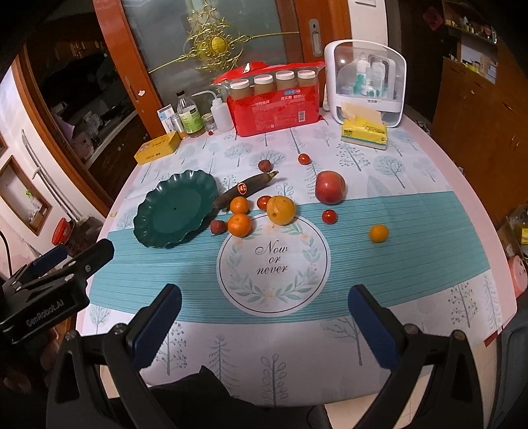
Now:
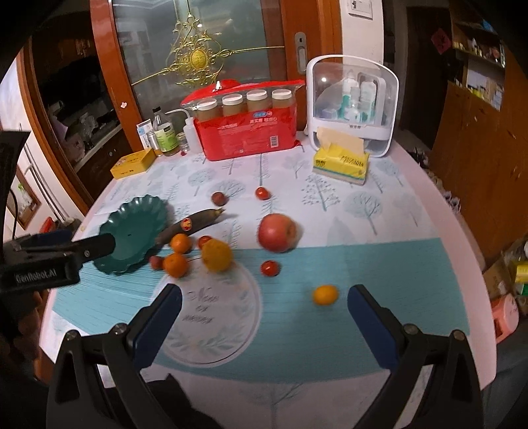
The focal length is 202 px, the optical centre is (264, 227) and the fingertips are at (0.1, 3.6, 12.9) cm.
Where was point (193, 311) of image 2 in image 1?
[265, 264]
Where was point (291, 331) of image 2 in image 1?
[359, 266]
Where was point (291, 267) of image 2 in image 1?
[345, 215]
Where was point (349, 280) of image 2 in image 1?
[392, 223]
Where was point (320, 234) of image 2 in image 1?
[361, 189]
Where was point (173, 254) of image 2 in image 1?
[236, 215]
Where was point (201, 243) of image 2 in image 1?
[262, 202]
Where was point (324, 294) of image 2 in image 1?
[379, 232]
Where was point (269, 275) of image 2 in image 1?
[329, 222]
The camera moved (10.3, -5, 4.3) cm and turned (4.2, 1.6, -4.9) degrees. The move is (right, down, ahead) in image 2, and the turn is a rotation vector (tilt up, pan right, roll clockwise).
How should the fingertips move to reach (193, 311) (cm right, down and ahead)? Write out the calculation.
Match in image 1: (265, 264)
Lens distortion: too large to triangulate
Estimated depth: about 29.7 cm
Right of the camera: about -11.8 cm
Down from the camera: about 13.9 cm
From the fingertips = (right, down, depth) - fingertips = (-11.8, 13.9, 29.7) - (0.1, 3.6, 12.9) = (-11.9, 10.3, 16.8) cm
Between the fingers? no
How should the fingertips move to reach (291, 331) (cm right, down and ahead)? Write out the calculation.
Match in image 1: (359, 266)
Lens distortion: too large to triangulate
Estimated depth: about 26.6 cm
Right of the camera: about 3.9 cm
Down from the camera: about 15.2 cm
From the fingertips = (right, down, depth) - fingertips = (3.9, 15.2, 26.6) - (0.1, 3.6, 12.9) = (3.8, 11.6, 13.7) cm
Between the fingers? no
